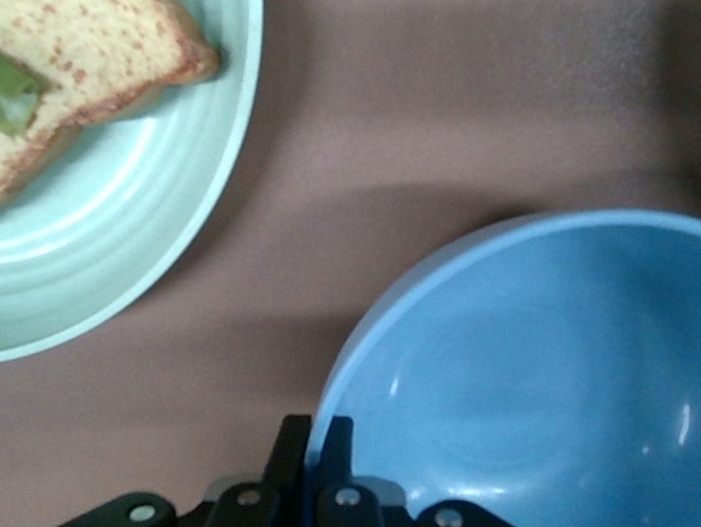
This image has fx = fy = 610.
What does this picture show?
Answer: A black gripper is at the rim of a blue bowl, with a pale green plate holding a slice of bread and something green at the upper left.
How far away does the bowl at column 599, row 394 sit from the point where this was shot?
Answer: ~0.186 meters.
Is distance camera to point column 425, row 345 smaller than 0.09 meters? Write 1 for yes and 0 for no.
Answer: 0
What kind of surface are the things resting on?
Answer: They are on a plain brownish surface.
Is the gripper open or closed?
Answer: Nearly closed, on the bowl's rim
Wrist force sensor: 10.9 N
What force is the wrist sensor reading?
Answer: 10.9 N
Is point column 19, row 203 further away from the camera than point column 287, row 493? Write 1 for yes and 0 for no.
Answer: 1
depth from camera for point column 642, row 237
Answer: ~0.152 meters.
